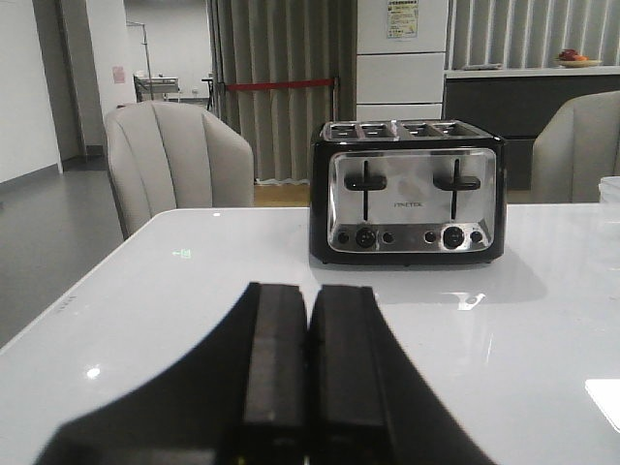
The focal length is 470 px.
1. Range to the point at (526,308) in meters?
0.540 m
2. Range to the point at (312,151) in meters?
0.634 m
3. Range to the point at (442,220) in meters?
0.629 m
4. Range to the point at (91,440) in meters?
0.060 m
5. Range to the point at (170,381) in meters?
0.076 m
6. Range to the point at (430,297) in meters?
0.570 m
